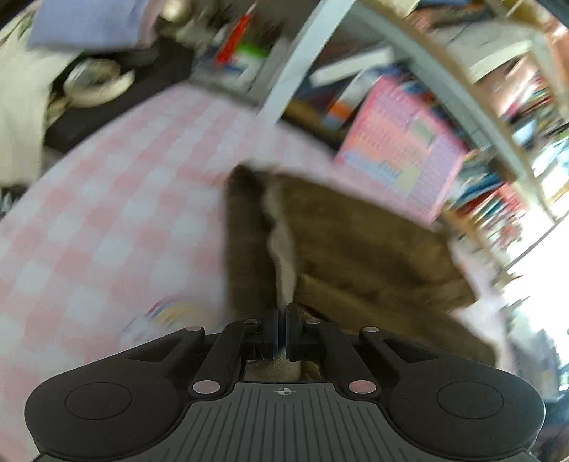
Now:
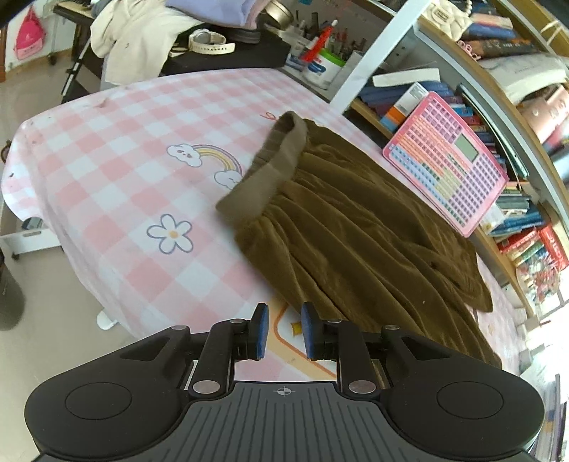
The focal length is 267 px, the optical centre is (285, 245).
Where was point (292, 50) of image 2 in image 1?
[196, 52]
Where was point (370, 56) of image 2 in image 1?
[303, 50]
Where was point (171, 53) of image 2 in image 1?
[48, 120]
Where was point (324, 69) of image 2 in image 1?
[243, 69]
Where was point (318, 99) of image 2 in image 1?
[246, 112]
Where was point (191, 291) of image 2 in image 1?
out of view
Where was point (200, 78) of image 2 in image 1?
[96, 149]
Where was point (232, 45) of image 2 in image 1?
[126, 79]
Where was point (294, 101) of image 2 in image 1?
[223, 131]
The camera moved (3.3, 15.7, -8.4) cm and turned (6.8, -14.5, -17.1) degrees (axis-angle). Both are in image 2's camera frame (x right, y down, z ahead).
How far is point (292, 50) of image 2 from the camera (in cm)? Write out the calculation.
Same point in image 1: (196, 52)
Lens distortion: too large to triangulate
Depth by eye ≈ 63.3 cm
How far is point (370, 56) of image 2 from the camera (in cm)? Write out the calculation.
Same point in image 1: (303, 50)
Lens distortion: too large to triangulate
Depth by eye ≈ 46.0 cm
